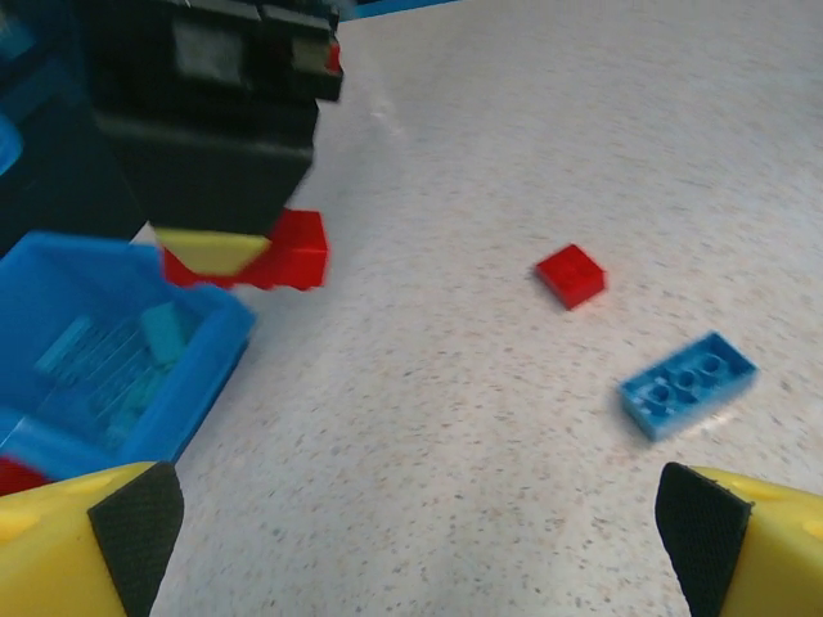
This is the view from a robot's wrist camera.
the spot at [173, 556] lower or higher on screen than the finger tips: lower
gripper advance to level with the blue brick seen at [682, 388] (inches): 6
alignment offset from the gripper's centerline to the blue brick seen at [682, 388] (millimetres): 142 right / 89 down
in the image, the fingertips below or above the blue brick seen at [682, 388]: below
